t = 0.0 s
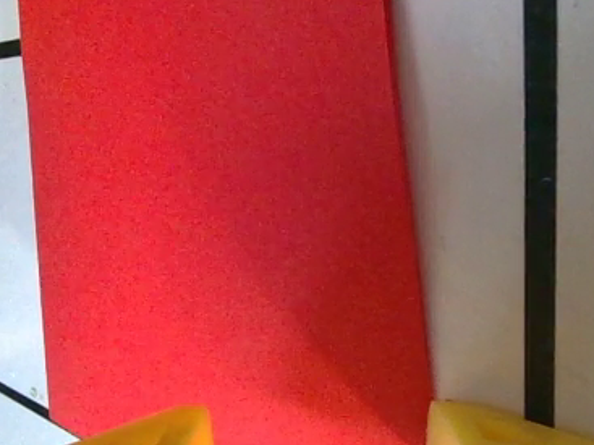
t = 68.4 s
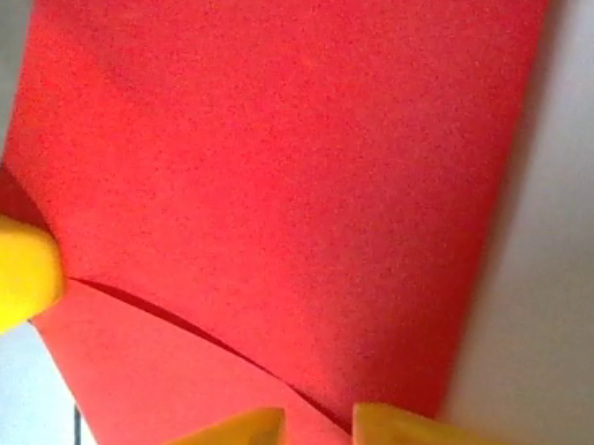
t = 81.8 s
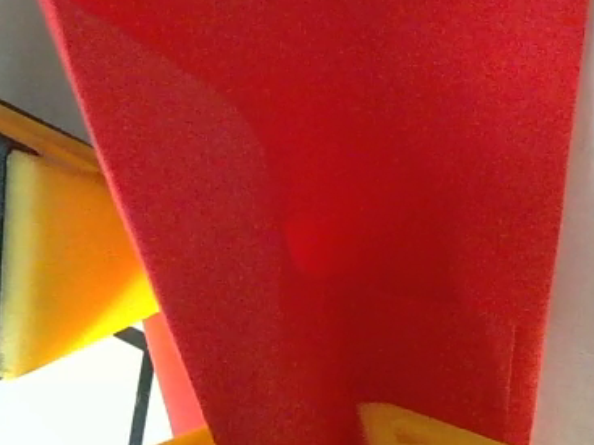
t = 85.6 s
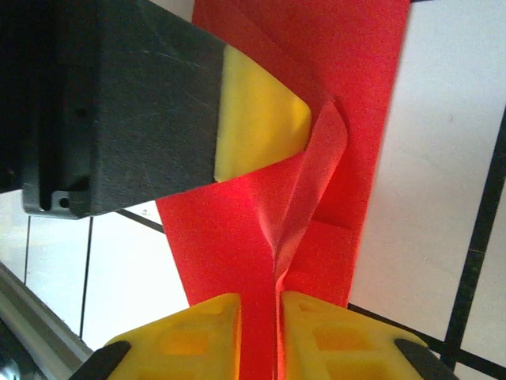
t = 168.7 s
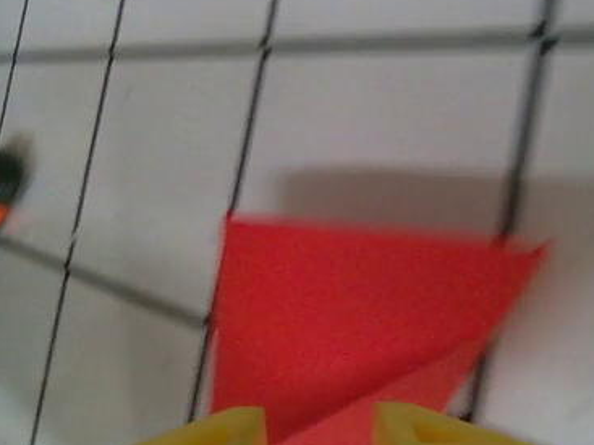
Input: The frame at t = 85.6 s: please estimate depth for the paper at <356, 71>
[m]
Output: Looks like 0.102 m.
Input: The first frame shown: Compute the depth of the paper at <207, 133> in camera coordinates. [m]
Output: Roughly 0.113 m from the viewpoint.
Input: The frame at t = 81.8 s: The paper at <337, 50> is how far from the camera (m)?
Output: 0.098 m.
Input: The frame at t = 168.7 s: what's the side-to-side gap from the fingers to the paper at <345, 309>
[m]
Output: Just about 0.009 m to the right.
